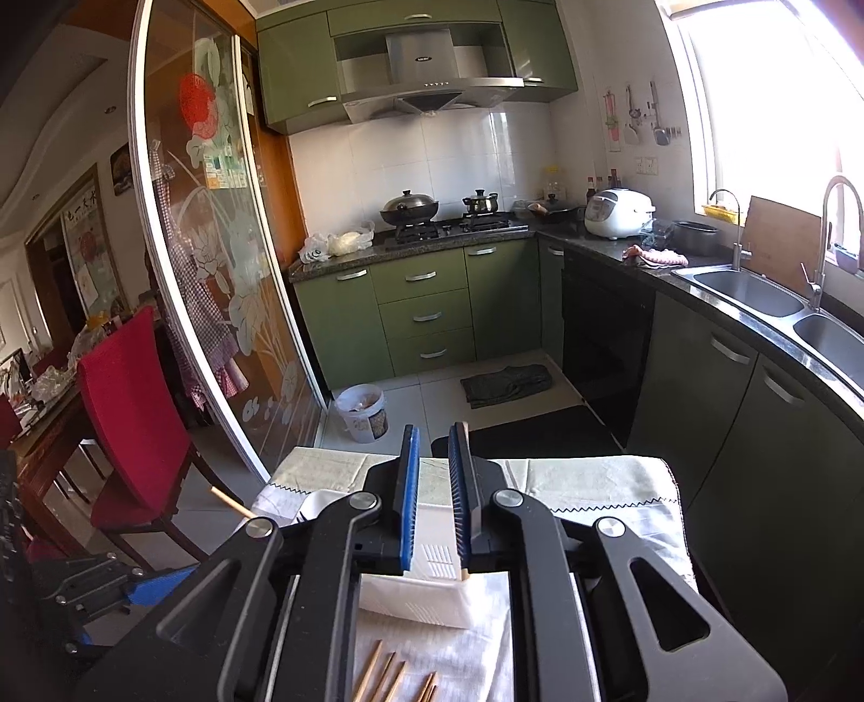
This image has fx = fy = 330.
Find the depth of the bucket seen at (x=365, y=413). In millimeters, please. approximately 1484 mm
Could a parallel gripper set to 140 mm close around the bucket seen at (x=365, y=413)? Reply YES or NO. NO
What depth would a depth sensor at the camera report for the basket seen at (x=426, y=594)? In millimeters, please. approximately 180 mm
